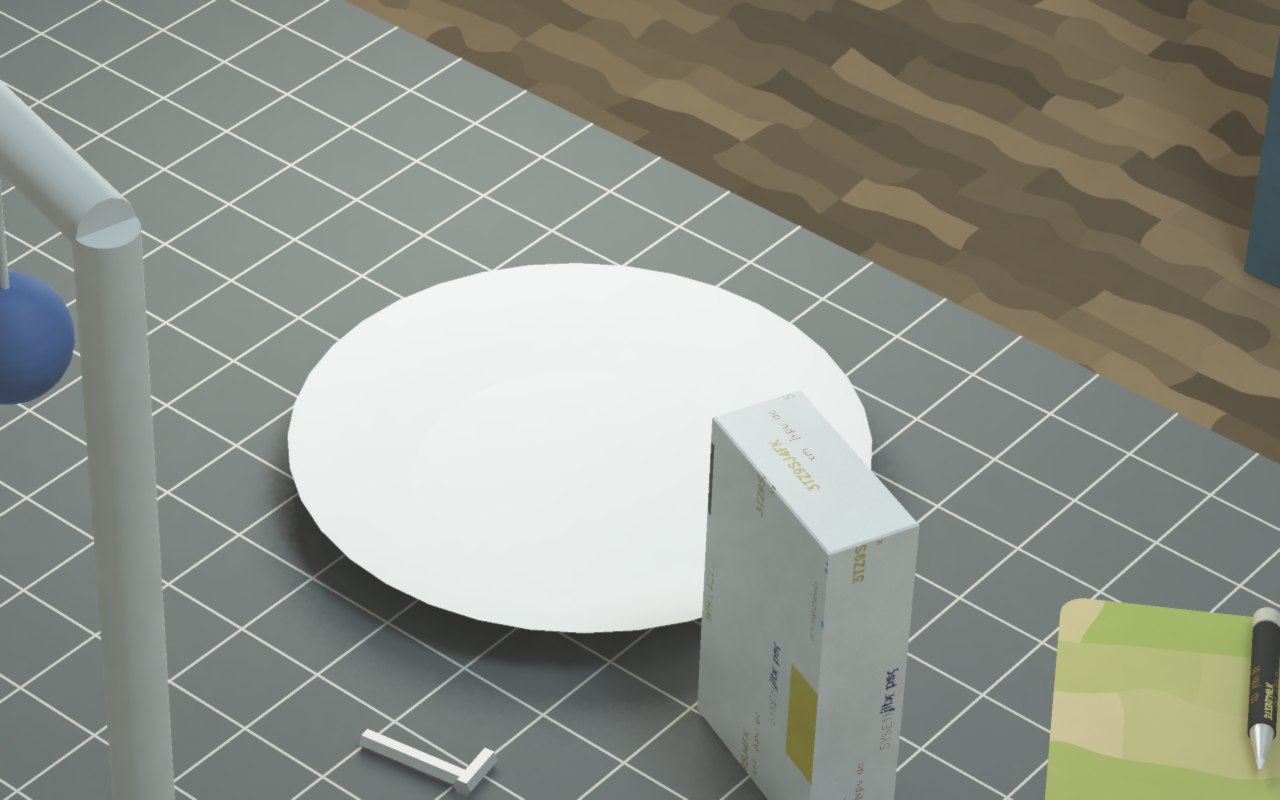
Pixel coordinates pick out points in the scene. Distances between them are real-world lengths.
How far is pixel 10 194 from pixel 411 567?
1.124 feet

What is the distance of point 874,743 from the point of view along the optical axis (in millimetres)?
1554

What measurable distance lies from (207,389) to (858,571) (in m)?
0.406

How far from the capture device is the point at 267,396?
1783mm

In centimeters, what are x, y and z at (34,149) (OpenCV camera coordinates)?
(-18.3, -7.6, 122.3)

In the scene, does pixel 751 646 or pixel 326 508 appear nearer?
pixel 751 646

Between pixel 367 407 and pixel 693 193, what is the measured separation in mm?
233

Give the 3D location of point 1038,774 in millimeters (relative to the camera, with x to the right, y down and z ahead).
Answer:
(158, 149, 1610)

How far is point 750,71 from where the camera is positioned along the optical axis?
322.3cm

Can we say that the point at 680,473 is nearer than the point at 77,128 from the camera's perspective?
Yes

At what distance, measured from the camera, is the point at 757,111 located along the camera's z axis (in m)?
3.179

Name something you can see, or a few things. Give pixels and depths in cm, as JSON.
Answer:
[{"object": "hex key", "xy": [429, 762], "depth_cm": 159.5}, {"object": "marker", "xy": [1264, 682], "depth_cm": 163.8}]

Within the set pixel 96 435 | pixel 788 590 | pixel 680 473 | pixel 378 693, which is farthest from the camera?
pixel 680 473

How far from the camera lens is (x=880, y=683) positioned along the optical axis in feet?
5.036

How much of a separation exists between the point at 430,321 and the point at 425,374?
0.028m

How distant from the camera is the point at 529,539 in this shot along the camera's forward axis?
5.599ft

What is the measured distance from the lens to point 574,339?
180.6 centimetres

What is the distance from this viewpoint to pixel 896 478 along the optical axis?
175.1 centimetres
